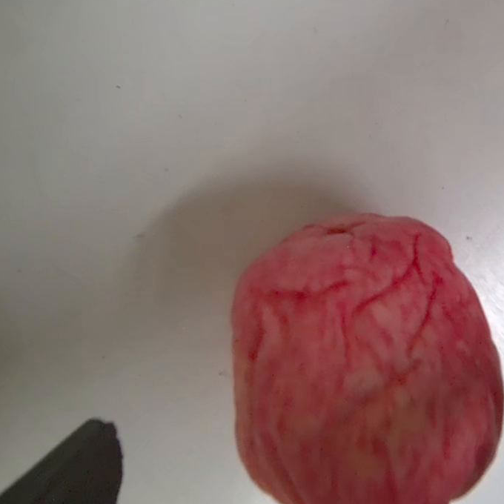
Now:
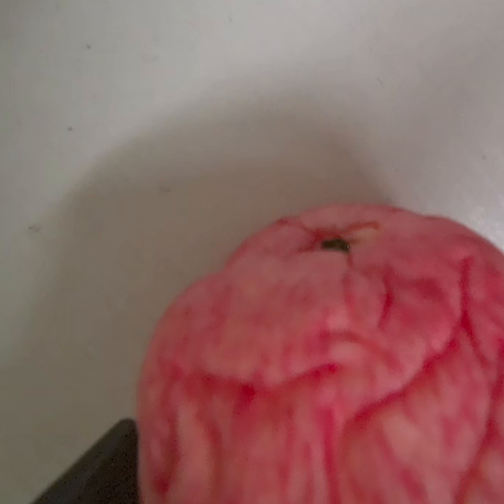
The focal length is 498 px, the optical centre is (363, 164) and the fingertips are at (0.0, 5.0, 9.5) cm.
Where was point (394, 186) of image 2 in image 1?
[381, 206]
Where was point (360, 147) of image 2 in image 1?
[359, 181]
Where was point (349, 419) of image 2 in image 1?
[354, 307]
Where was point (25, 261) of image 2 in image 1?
[134, 257]
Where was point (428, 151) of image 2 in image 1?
[404, 184]
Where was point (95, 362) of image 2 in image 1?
[177, 328]
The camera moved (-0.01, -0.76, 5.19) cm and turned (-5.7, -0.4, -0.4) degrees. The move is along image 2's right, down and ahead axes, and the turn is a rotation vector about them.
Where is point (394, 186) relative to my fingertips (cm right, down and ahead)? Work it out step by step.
In image 1: (381, 206)
Lens distortion: small
Corrected for the turn = (381, 206) rotated by (5.7, 0.4, 0.4) degrees = (384, 156)
Disparity in y = 156 − 186 = -30 px
Pixels from centre = 156 − 164 = -8 px
Depth = (focal length × move down − pixels from centre × move ahead) ÷ disparity = (498 × (-0.76) − (-8) × 5.19) ÷ (-30) = (-378.48 − (-41.52)) ÷ (-30) = -336.96 ÷ (-30) = 11.2 cm
Right of the camera = (x − centre x) × depth ÷ focal length = (394 − 363) × 11.2 ÷ 498 = 0.7 cm
Down from the camera = (y − centre y) × depth ÷ focal length = (186 − 164) × 11.2 ÷ 498 = 0.5 cm
From the fingertips = (right, down, depth) − fingertips = (0.7, 0.5, 11.2) − (0.0, 5.0, 9.5) = (0.7, -4.5, 1.7) cm
Between the fingers? no
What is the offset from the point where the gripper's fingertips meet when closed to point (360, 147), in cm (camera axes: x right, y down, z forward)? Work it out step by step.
In image 1: (359, 181)
Lens distortion: small, but non-square pixels can throw off triangulation
Depth by eye ≈ 10.9 cm
Right of the camera = (x − centre x) × depth ÷ focal length = (360 − 363) × 10.9 ÷ 498 = -0.1 cm
Down from the camera = (y − centre y) × depth ÷ focal length = (147 − 164) × 10.9 ÷ 498 = -0.4 cm
From the fingertips = (right, down, depth) − fingertips = (-0.1, -0.4, 10.9) − (0.0, 5.0, 9.5) = (-0.1, -5.4, 1.4) cm
Between the fingers? no
